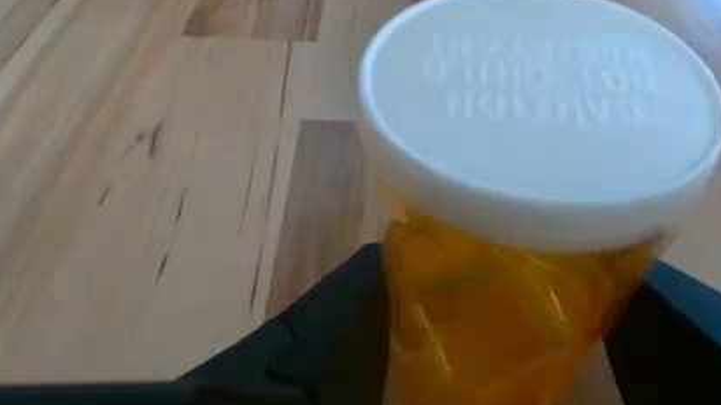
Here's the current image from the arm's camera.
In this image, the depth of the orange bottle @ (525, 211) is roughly 59 millimeters.
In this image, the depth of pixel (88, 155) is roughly 152 millimeters.
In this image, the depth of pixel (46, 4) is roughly 199 millimeters.
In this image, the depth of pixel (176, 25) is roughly 191 millimeters.
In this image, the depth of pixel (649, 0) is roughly 205 millimeters.
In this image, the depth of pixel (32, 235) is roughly 135 millimeters.
